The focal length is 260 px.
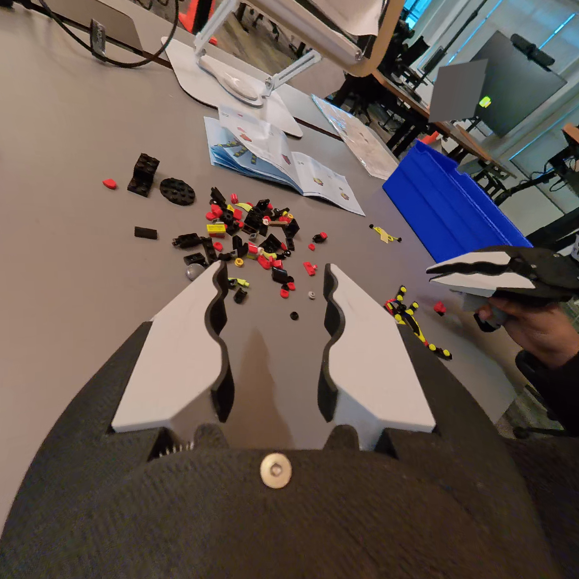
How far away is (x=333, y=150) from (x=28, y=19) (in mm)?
461

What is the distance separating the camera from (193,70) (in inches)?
15.66

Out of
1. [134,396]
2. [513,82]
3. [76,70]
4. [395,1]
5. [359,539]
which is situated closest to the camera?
[359,539]

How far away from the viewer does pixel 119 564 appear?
0.038 meters

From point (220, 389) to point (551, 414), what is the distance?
10.219ft

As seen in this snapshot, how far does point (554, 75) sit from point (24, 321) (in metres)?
6.891

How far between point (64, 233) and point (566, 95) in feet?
25.875

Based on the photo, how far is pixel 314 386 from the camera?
8.54 inches

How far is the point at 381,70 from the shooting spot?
6.786 feet

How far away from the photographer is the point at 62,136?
8.42 inches

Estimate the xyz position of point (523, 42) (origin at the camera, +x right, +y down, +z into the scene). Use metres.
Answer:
(3.817, -4.040, 4.469)

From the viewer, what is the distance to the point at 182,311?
9.6 centimetres

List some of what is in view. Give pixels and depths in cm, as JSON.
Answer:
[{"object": "blue bin", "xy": [449, 202], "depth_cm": 47.9}]

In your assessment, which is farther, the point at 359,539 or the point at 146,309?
the point at 146,309

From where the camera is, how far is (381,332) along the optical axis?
9.0cm

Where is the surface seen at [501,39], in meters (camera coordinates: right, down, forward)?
(3.563, -4.217, 4.591)

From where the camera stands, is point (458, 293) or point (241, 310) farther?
point (458, 293)

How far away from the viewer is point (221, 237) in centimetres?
24.9
